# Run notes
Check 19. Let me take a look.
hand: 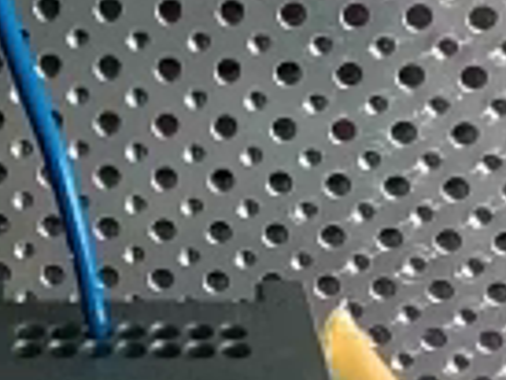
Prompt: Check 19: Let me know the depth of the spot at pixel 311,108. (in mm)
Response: approximately 382 mm

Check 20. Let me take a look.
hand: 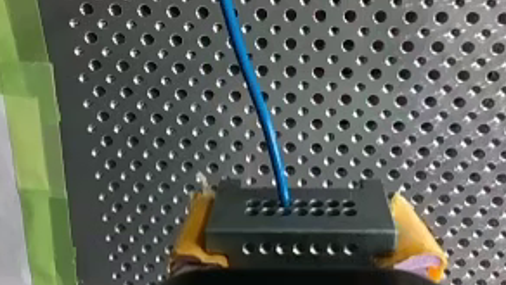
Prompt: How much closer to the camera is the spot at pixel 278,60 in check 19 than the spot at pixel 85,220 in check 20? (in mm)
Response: 73 mm

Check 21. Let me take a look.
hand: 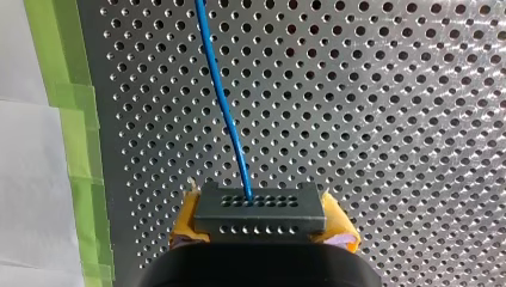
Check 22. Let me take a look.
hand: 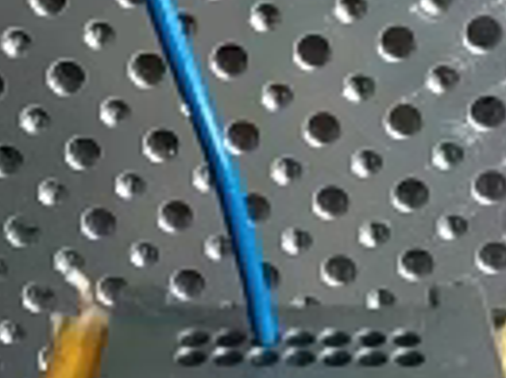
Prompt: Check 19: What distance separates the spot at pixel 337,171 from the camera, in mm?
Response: approximately 390 mm

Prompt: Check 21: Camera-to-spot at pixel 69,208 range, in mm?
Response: approximately 428 mm

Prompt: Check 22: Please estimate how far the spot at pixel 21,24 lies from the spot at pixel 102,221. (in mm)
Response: approximately 56 mm

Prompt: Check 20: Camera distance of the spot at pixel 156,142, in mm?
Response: approximately 408 mm

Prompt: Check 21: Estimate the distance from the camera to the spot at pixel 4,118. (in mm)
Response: approximately 383 mm

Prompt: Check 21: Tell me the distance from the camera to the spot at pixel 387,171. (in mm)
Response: approximately 372 mm

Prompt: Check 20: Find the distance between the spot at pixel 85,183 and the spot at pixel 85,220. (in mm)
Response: approximately 35 mm

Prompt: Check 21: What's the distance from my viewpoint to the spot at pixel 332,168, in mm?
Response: approximately 375 mm

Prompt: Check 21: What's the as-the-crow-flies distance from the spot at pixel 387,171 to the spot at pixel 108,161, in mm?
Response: approximately 297 mm

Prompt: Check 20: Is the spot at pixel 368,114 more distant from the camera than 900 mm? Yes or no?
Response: no

